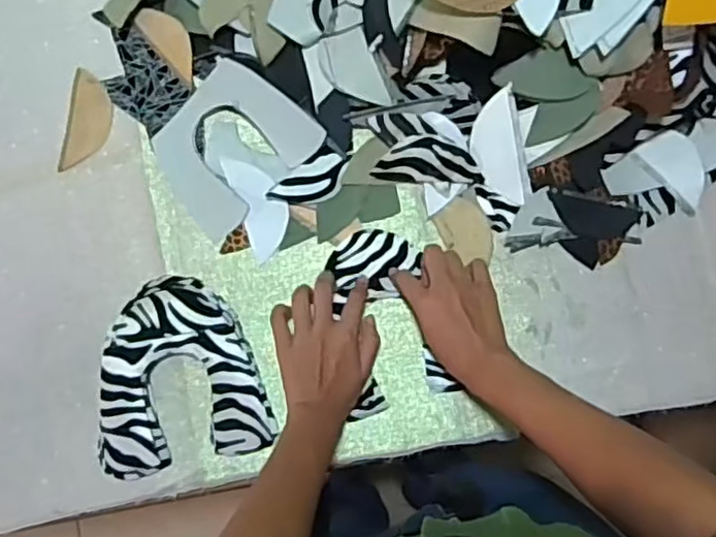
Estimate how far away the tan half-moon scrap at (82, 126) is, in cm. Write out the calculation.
Endpoints: (80, 67), (60, 172)
Real span ≈ 10.7 cm
Span in pixels = √((80 - 60)² + (172 - 67)²) = 107 px
Focal length ≈ 700 px
Depth = focal length · real span / span in pixels = 700 · 10.7 / 107 = 70.0 cm
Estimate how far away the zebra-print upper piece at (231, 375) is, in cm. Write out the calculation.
Endpoints: (161, 276), (161, 470)
Real span ≈ 18.3 cm
Span in pixels = 470 - 276 = 194 px
Depth = focal length · real span / span in pixels = 700 · 18.3 / 194 = 66.0 cm
